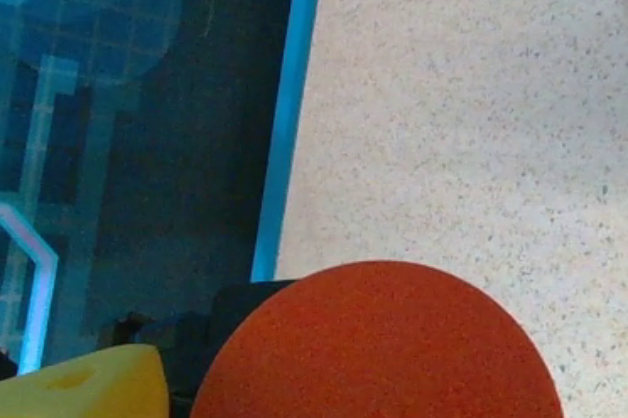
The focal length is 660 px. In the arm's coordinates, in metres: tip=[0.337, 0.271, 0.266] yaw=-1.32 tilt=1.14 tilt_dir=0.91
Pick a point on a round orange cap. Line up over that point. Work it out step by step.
Round orange cap: pixel (377, 398)
Going straight down, the gripper lands at: (403, 378)
Gap right in the image ~ 0.005 m (as if seen from straight overhead; perspective puts the point's pixel left of the landing spot)
Gap up in the image ~ -0.002 m
Image right, in the arm's axes = (cos(yaw), sin(yaw)) = (cos(-1.32), sin(-1.32)) = (0.248, -0.969)
Image up, in the arm's axes = (-sin(yaw), cos(yaw)) = (0.969, 0.248)
Move = gap right * image right + gap up * image up = 0.005 * (0.248, -0.969) + (-0.002) * (0.969, 0.248) = (-0.001, -0.005) m
Target = tip + move = (0.337, 0.271) + (-0.001, -0.005) = (0.336, 0.266) m
Length of the move = sqrt((-0.001)**2 + (-0.005)**2) = 0.005 m
Lined up already (within 0.02 m)? 0.005 < 0.02, so yes
